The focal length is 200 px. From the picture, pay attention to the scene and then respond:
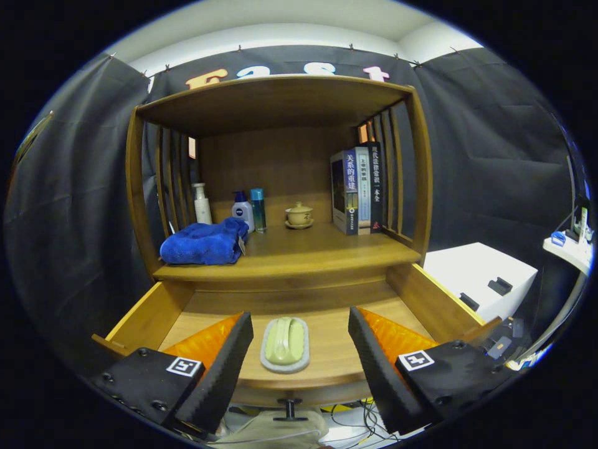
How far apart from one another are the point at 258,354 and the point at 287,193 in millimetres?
542

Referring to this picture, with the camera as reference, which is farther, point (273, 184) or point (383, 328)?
point (273, 184)

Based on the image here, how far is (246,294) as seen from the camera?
0.46 metres

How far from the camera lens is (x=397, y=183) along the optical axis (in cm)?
42.9

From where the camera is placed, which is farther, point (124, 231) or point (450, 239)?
point (450, 239)

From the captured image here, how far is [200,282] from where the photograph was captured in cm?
46.0

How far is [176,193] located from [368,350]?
1.803 ft

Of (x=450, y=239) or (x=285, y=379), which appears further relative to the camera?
(x=450, y=239)

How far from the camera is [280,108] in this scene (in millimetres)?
427

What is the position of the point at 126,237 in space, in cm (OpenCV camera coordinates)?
(-95.2, 7.0, 81.9)

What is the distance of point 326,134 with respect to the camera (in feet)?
2.05

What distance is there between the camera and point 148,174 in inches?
35.53

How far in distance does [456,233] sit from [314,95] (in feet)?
4.04

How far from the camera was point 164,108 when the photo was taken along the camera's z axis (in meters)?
0.29

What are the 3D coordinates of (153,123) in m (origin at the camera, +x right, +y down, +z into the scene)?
(-0.349, -0.287, 0.335)

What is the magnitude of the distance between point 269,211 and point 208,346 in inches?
24.08

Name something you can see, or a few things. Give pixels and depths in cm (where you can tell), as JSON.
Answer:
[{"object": "cabinet", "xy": [418, 187], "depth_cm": 34.5}, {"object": "white box", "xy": [477, 274]}, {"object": "drawer", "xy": [144, 318], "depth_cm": 24.5}, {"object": "teal bottle", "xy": [258, 209], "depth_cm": 59.4}, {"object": "saucer", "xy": [299, 226], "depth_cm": 60.8}]

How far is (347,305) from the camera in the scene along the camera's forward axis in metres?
0.40
